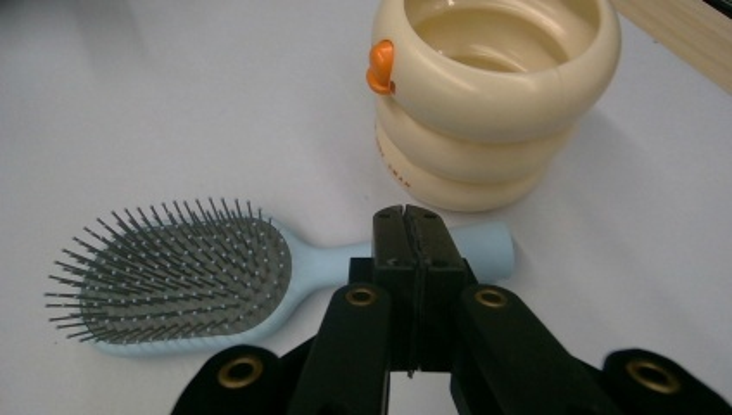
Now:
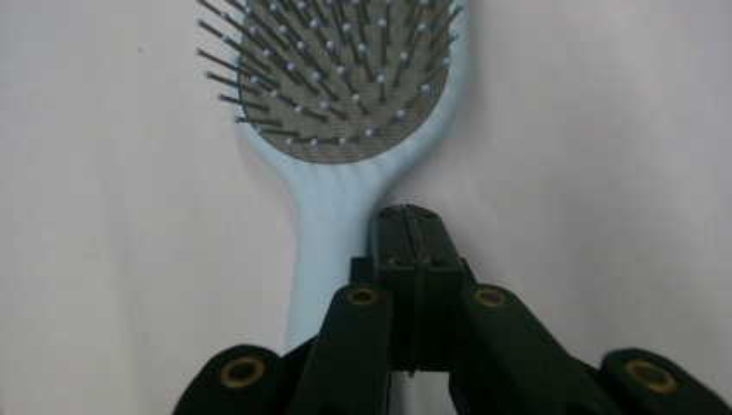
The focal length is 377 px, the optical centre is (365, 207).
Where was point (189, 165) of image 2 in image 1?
out of view
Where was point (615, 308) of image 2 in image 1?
out of view
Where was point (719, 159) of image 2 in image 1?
hidden
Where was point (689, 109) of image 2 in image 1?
hidden
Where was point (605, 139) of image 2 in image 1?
hidden
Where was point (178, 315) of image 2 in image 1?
out of view
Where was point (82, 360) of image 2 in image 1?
out of view
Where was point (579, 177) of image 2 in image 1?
hidden
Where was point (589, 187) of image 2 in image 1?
hidden
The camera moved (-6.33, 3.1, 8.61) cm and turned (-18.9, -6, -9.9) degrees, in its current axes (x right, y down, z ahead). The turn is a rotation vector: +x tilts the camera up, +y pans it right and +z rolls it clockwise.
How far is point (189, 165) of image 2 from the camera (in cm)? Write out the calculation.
In image 1: out of view, so can't triangulate
Depth ≈ 12.9 cm
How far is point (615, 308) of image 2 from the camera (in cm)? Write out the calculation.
In image 1: out of view, so can't triangulate
Depth ≈ 10.8 cm
